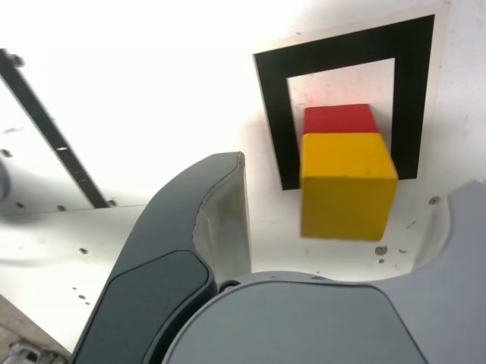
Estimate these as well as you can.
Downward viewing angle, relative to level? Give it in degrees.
51 degrees
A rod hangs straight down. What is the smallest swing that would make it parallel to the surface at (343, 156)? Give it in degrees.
0 degrees
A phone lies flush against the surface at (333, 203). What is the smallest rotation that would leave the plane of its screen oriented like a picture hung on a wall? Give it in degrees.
86 degrees
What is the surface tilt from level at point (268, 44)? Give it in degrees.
0 degrees
